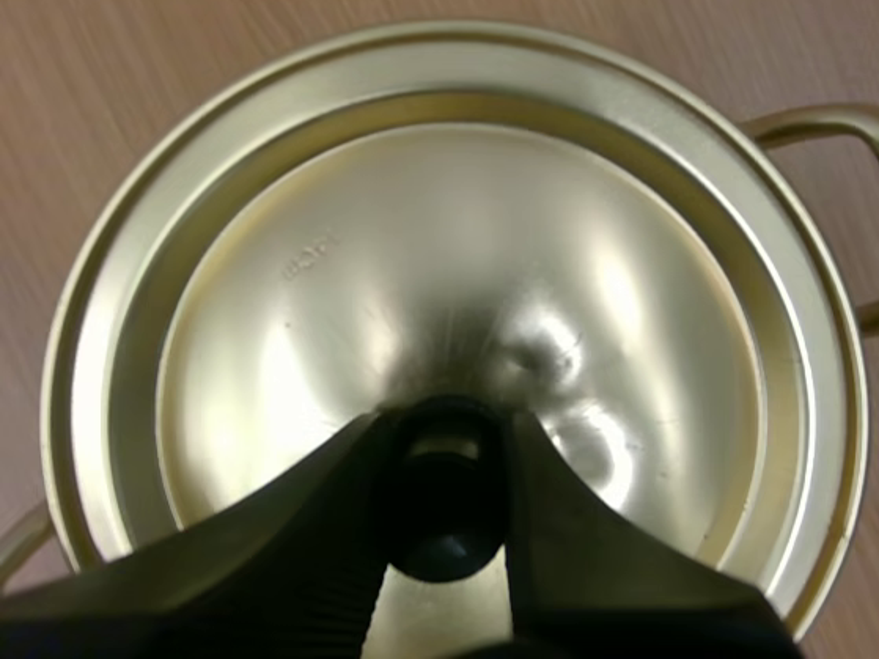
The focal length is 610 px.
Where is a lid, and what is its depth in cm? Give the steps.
Pixel: (497, 214)
Edge pixels: (72, 275), (858, 349)
Size in pixels = √((858 - 72)² + (349 - 275)²) = 789 px
Actual size ≈ 17.3 cm
Distance = focal length × actual size / size in pixels = 610 × 17.3 / 789 = 13.4 cm
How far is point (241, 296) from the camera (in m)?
0.139
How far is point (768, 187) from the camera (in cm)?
13.5
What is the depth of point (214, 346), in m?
0.139
